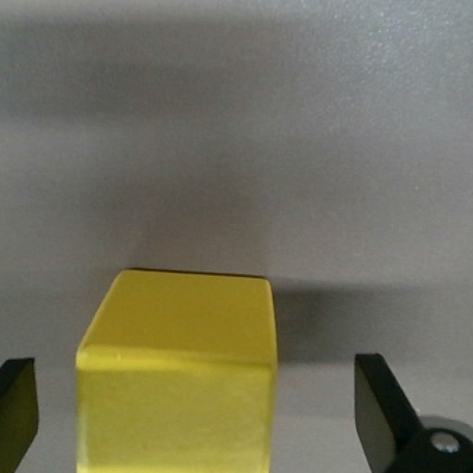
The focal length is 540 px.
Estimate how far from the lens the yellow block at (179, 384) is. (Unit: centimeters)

~13.0 centimetres

